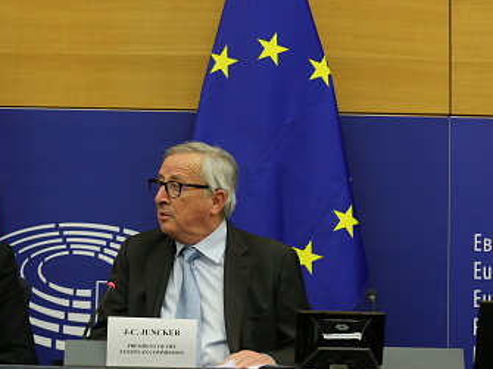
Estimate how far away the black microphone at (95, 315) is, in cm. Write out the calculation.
Edges: (105, 281), (89, 338)
Physical span across the view ≈ 19.3 cm
Span in pixels = √((105 - 89)² + (338 - 281)²) = 59 px
Focal length ≈ 2210 px
Depth = focal length × physical span / span in pixels = 2210 × 19.3 / 59 = 722.9 cm
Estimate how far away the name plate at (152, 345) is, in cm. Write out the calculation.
Edges: (106, 342), (197, 345)
Physical span across the view ≈ 23.2 cm
Span in pixels = √((197 - 106)² + (345 - 342)²) = 91 px
Depth = focal length × physical span / span in pixels = 2210 × 23.2 / 91 = 563.4 cm
